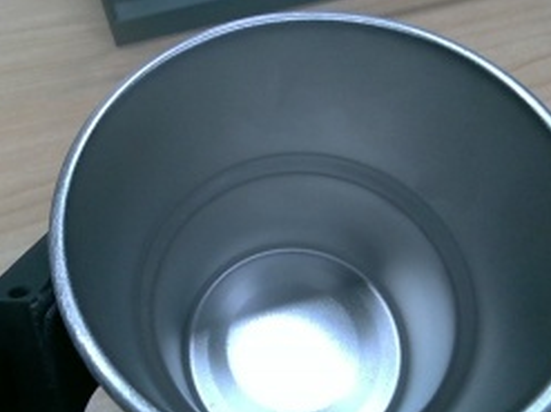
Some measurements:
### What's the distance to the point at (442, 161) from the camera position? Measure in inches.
3.5 in

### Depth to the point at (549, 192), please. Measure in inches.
2.8 in

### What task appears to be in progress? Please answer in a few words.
Possibly handling or inspecting a cup

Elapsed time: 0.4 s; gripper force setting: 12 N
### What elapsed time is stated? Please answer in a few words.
0.4 s

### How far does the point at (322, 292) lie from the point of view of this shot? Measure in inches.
5.3 in

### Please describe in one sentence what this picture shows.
The picture shows a close view from above into an empty metal cup with a bright reflection at its bottom, set against a light wood-grain surface with dark objects partly visible at the edges.

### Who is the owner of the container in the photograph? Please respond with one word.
Unknown

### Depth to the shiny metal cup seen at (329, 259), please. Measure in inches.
5.3 in

